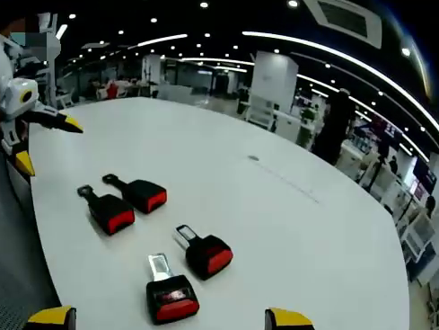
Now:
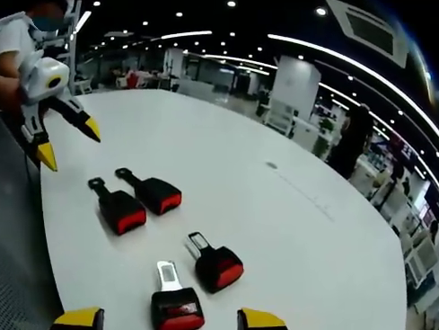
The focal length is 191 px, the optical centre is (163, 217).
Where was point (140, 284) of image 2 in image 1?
[134, 277]
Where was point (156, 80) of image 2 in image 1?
[136, 88]
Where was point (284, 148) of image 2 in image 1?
[266, 142]
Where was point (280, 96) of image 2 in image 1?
[259, 92]
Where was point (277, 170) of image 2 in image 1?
[259, 162]
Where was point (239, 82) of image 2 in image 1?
[217, 82]
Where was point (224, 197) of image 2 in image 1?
[208, 191]
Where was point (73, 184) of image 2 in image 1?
[63, 193]
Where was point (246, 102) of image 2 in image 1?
[226, 101]
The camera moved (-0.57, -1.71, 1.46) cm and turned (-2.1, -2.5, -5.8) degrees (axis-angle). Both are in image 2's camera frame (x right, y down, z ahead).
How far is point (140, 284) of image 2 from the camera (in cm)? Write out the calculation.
In image 1: (134, 277)
Lens distortion: small
With the camera's turn undone = (134, 277) rotated by (2.1, 2.5, 5.8) degrees = (137, 266)
Disparity in y = 266 − 284 = -18 px
Pixels from centre = 266 − 217 = 49 px
Depth = (focal length × move down − pixels from centre × move ahead) / disparity = (191 × (-1.71) − 49 × 1.46) / (-18) = (-326.61 − 71.54) / (-18) = -398.15 / (-18) = 22.1 cm
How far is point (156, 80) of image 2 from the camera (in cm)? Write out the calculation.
In image 1: (136, 88)
Lens distortion: too large to triangulate
Estimated depth ≈ 430.1 cm
